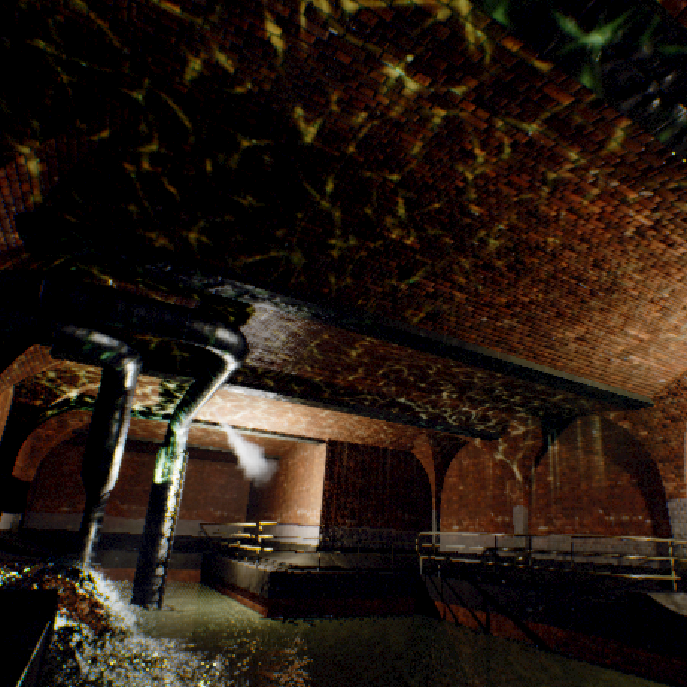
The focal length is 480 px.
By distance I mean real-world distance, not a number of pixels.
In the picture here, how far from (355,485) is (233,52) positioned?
1507 centimetres

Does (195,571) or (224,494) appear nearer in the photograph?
(195,571)

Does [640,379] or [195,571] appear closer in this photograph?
[640,379]

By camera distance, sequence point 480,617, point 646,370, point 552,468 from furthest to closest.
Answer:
point 552,468
point 480,617
point 646,370

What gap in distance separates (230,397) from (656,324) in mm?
10959

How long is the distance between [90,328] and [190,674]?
16634 millimetres

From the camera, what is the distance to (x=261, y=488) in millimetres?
23451

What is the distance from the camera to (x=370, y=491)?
684 inches

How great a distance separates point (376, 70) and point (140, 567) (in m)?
14.0

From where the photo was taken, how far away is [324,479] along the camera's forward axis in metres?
16.8

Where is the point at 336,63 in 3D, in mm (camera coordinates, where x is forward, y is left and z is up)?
(4185, 34, 2250)

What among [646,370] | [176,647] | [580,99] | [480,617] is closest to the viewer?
[580,99]

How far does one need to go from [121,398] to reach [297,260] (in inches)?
211

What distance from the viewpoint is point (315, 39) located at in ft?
13.1

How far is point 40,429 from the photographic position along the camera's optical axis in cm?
1767

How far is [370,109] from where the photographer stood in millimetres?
4597

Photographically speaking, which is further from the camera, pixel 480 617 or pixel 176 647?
pixel 176 647

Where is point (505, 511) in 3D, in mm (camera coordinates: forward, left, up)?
(14979, -5443, -5647)

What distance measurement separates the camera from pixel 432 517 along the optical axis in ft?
59.4

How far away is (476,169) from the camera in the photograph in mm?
5095

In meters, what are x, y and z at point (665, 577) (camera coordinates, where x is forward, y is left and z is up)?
(9.06, -6.82, -4.95)

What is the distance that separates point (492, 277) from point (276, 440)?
48.7 ft

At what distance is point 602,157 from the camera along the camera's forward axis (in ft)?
14.9
